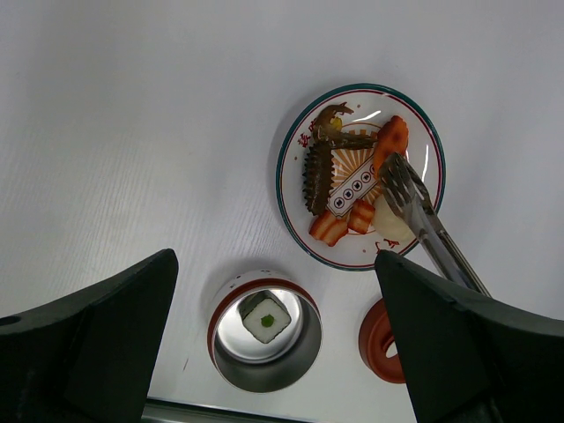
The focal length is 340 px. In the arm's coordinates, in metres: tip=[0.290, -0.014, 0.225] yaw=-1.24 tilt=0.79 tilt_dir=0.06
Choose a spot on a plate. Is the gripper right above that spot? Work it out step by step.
Plate: pixel (374, 103)
Spot straight below the gripper: (227, 209)
Error right in the picture: about 0.155 m
Error up in the picture: about 0.113 m
Picture right, in the arm's axes = (cos(yaw), sin(yaw)) = (cos(-1.24), sin(-1.24)) = (0.325, -0.946)
Picture up, in the arm's axes = (-sin(yaw), cos(yaw)) = (0.946, 0.325)
Move = error right * picture right + error up * picture up = 0.155 * (0.325, -0.946) + 0.113 * (0.946, 0.325) = (0.157, -0.110) m
Goal = tip + move = (0.290, -0.014) + (0.157, -0.110) = (0.447, -0.124) m
Length of the move = sqrt(0.157^2 + (-0.110)^2) = 0.192 m
Lined up (within 0.02 m)? 0.192 >= 0.02, so no
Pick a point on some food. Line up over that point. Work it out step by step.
Food: pixel (265, 316)
Spot straight below the gripper: (227, 209)
Error right in the picture: about 0.035 m
Error up in the picture: about -0.108 m
Picture right, in the arm's axes = (cos(yaw), sin(yaw)) = (cos(-1.24), sin(-1.24)) = (0.325, -0.946)
Picture up, in the arm's axes = (-sin(yaw), cos(yaw)) = (0.946, 0.325)
Move = error right * picture right + error up * picture up = 0.035 * (0.325, -0.946) + (-0.108) * (0.946, 0.325) = (-0.091, -0.068) m
Goal = tip + move = (0.290, -0.014) + (-0.091, -0.068) = (0.199, -0.082) m
Length of the move = sqrt((-0.091)^2 + (-0.068)^2) = 0.114 m
Lined up before the move (within 0.02 m)? 0.114 >= 0.02, so no
